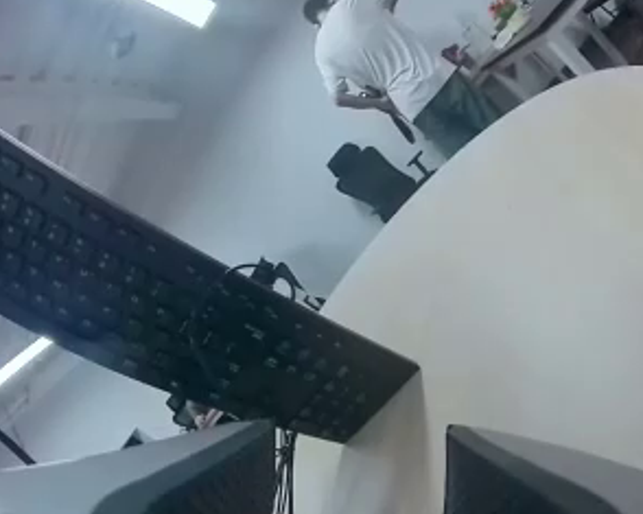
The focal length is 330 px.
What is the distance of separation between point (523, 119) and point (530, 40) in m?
0.849

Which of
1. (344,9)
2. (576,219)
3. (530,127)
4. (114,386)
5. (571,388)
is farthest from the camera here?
(114,386)

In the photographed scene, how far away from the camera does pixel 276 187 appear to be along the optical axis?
2982 millimetres

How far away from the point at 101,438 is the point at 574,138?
439.7cm

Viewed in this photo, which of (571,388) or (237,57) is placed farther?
(237,57)

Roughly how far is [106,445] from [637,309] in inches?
171.43

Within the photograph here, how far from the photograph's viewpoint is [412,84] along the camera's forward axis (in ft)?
4.884

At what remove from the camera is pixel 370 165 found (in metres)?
2.721

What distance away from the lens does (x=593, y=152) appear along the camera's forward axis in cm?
22.5

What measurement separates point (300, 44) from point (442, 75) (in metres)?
1.660

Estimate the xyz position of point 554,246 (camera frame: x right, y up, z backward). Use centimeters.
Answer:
(17.3, 1.0, -21.1)

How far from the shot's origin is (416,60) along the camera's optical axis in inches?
56.97

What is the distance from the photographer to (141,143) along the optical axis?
118.68 inches

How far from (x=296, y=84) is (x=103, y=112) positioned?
152.4 centimetres

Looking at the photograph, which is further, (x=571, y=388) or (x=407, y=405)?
(x=407, y=405)

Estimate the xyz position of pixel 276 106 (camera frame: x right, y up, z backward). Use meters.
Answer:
(-0.408, 1.311, -2.768)

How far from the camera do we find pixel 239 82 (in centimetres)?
274.3

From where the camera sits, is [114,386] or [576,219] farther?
[114,386]

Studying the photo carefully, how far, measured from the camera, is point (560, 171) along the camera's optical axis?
0.256 meters

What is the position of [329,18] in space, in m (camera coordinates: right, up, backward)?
(0.010, 1.240, -1.525)

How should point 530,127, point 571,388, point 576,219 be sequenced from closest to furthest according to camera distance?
1. point 571,388
2. point 576,219
3. point 530,127

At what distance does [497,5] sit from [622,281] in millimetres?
1604

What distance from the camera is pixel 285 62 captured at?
2.642 meters
